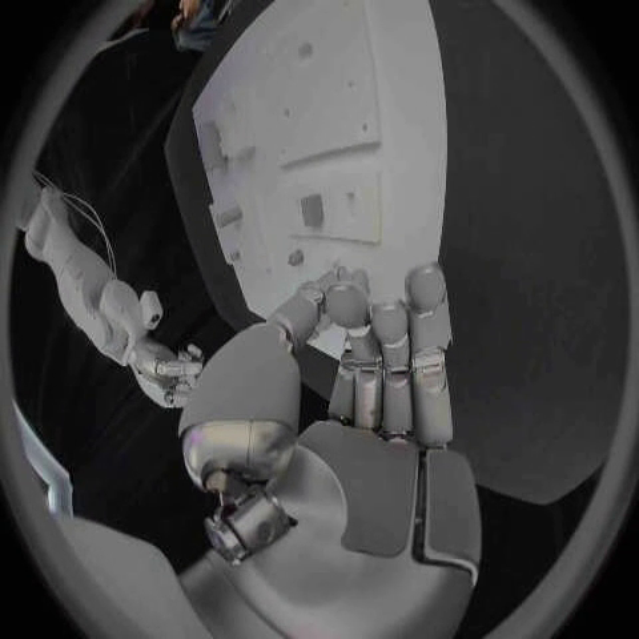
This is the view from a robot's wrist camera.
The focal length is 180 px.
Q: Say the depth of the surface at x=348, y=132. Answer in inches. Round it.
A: The range from the camera to the surface at x=348, y=132 is 5 in.
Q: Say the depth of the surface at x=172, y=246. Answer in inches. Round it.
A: The range from the camera to the surface at x=172, y=246 is 35 in.
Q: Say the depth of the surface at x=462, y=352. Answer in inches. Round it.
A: The range from the camera to the surface at x=462, y=352 is 6 in.
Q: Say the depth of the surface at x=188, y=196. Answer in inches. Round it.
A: The range from the camera to the surface at x=188, y=196 is 15 in.
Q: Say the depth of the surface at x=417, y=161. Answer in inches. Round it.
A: The range from the camera to the surface at x=417, y=161 is 4 in.
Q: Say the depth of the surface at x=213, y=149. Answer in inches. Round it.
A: The range from the camera to the surface at x=213, y=149 is 7 in.
